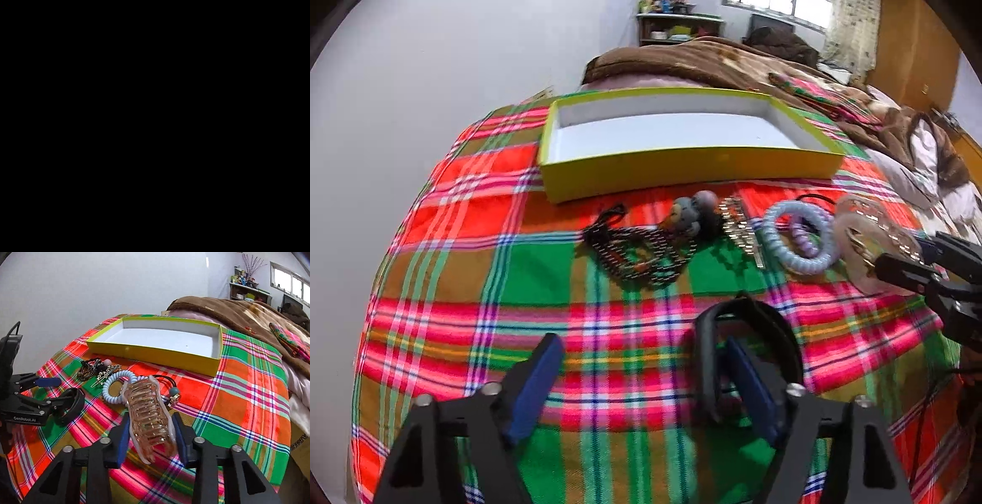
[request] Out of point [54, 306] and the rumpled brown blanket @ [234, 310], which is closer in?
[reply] the rumpled brown blanket @ [234, 310]
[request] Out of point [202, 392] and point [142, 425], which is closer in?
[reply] point [142, 425]
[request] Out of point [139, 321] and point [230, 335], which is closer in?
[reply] point [230, 335]
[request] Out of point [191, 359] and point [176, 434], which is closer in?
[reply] point [176, 434]
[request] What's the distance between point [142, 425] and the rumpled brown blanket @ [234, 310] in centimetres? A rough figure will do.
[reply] roughly 64 cm
